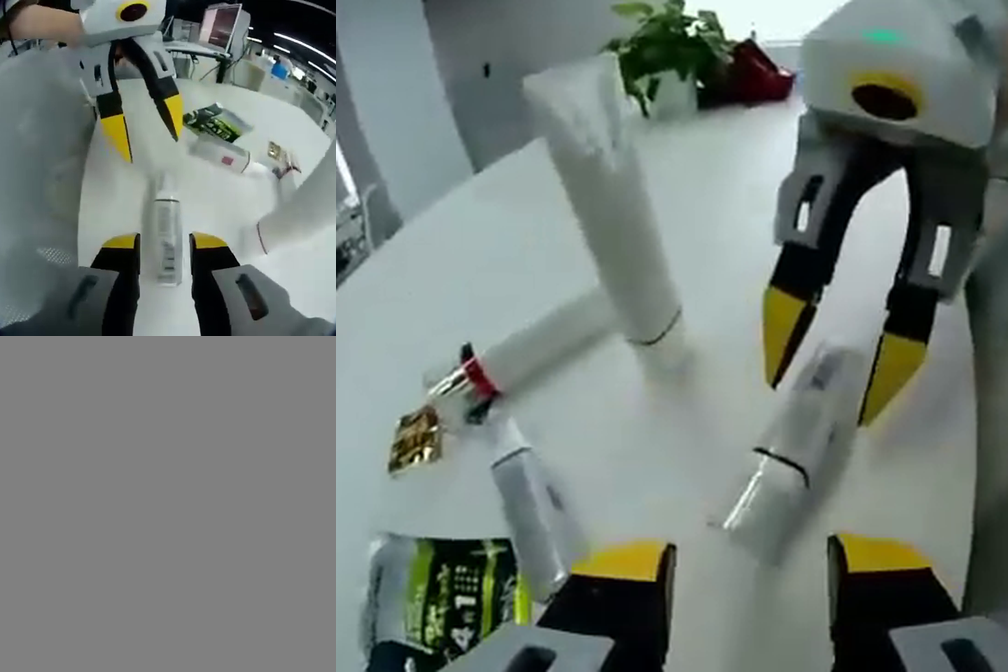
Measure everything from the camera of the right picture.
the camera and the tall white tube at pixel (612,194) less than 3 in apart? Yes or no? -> no
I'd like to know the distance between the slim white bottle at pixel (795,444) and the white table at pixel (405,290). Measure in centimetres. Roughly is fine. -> 61 cm
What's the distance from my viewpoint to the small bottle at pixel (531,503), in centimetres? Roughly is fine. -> 17 cm
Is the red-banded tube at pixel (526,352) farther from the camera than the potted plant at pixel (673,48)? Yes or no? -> no
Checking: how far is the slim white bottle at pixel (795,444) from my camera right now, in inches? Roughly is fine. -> 7 in
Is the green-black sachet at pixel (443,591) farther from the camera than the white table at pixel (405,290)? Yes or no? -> no
